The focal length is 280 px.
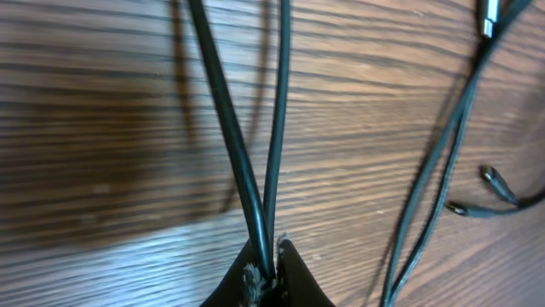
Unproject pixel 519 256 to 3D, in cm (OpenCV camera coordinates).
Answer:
(21.1, 8.8, 23.6)

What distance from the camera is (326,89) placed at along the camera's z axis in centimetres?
11.6

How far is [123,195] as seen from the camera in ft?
0.303

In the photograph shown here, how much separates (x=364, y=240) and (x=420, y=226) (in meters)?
0.044

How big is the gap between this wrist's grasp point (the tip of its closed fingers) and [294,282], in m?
0.033

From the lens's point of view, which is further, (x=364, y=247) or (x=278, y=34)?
(x=364, y=247)

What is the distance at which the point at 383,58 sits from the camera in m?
0.125

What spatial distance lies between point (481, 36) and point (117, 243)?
0.660ft

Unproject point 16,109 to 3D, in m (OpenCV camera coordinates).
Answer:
(-0.071, -0.012, 0.076)

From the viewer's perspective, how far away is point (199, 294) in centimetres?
11.3

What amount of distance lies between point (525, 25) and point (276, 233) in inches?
7.55

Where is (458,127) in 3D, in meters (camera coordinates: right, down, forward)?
(0.108, -0.016, 0.160)

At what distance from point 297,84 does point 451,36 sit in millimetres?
93

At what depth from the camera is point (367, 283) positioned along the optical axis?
0.516 ft

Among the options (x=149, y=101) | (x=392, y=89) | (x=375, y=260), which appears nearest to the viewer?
(x=149, y=101)

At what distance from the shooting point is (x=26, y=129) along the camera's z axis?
0.078 m

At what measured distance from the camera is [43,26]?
74 mm

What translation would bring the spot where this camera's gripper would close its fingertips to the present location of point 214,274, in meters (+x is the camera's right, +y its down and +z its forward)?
(-0.023, 0.016, 0.019)

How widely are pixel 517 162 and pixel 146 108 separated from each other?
0.800 feet

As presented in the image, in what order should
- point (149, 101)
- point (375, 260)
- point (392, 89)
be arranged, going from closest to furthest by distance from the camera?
point (149, 101) → point (392, 89) → point (375, 260)

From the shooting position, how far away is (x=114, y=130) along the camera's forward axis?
87mm

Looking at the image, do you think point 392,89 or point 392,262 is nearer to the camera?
point 392,89

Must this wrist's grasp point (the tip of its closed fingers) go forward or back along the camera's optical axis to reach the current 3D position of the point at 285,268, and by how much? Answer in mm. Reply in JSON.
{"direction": "back", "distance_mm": 24}

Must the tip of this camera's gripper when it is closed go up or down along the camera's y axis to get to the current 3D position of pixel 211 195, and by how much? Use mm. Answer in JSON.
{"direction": "up", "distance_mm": 18}

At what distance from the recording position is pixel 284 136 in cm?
11.3

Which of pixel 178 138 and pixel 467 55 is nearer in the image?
pixel 178 138

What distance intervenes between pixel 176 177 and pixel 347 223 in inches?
3.42
